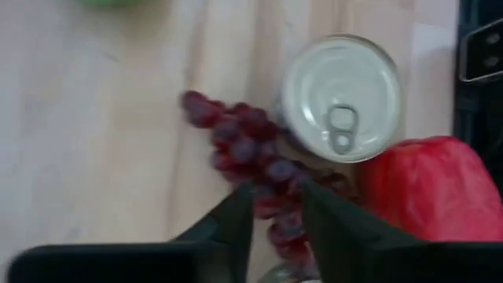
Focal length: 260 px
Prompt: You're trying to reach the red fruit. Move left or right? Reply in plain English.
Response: right

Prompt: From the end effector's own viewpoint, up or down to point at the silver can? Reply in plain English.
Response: It's up.

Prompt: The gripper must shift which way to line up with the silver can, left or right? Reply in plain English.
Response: That's right.

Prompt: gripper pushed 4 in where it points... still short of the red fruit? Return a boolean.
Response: False

